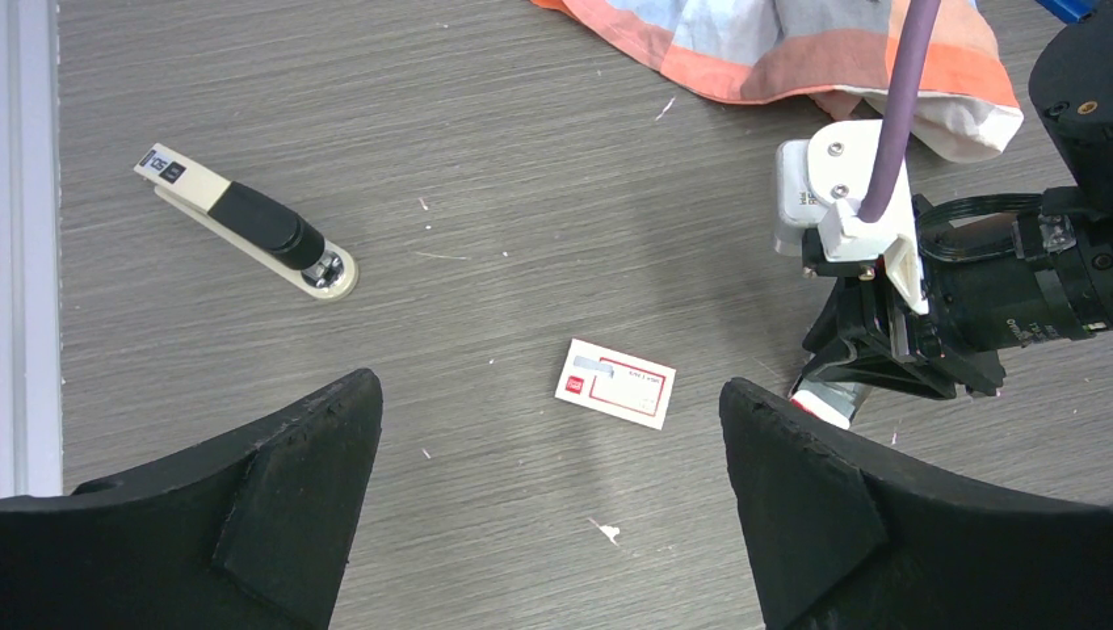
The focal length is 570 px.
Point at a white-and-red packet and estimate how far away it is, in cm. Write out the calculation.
Position in the image: (616, 383)
Edges: (564, 367), (668, 400)
Size in pixels = sqrt((668 - 564)^2 + (400 - 367)^2) = 109 px
Real size: about 6.7 cm
Depth = focal length * real size / size in pixels = 570 * 6.7 / 109 = 35.0 cm
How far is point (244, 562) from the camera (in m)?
0.084
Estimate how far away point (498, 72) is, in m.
0.411
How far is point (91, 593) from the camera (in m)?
0.058
